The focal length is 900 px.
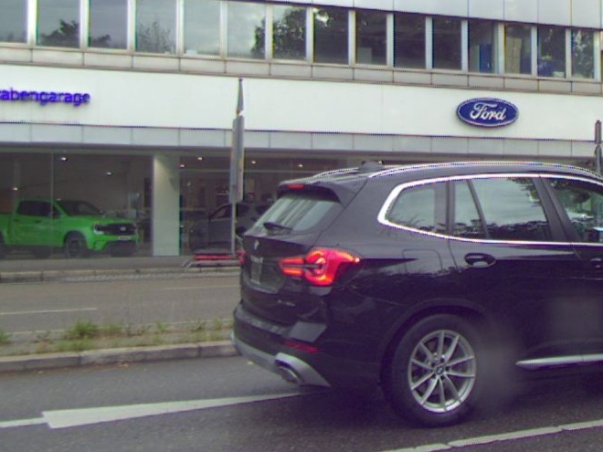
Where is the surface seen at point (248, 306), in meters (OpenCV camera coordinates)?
(-0.32, 0.50, 5.96)

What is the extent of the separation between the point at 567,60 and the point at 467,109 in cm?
432

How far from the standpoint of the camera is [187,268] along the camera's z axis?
21.1 meters

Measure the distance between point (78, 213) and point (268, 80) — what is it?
6.26 m

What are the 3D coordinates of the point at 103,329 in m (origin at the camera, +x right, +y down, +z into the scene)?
(-1.81, 0.92, 8.75)

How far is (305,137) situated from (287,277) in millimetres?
20758

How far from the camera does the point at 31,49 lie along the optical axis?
2416cm

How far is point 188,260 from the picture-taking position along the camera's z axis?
859 inches

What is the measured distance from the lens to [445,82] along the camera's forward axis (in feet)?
88.8

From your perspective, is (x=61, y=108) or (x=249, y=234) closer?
(x=249, y=234)

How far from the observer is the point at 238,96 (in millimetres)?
25447

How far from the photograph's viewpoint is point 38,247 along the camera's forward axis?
24521 mm

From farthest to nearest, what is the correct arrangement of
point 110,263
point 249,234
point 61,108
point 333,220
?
point 61,108, point 110,263, point 249,234, point 333,220

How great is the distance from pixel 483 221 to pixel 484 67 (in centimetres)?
2232

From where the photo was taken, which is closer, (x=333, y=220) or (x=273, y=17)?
(x=333, y=220)

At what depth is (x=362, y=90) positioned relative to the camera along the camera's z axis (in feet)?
86.6

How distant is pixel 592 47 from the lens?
1129 inches

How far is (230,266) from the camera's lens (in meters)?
6.16

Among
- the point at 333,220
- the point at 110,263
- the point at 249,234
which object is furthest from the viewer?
the point at 110,263

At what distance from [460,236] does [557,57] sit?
960 inches

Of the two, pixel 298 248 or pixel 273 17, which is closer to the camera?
pixel 298 248

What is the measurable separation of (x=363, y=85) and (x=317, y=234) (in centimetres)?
2132

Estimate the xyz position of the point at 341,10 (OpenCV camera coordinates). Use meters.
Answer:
(1.30, -6.60, 28.40)
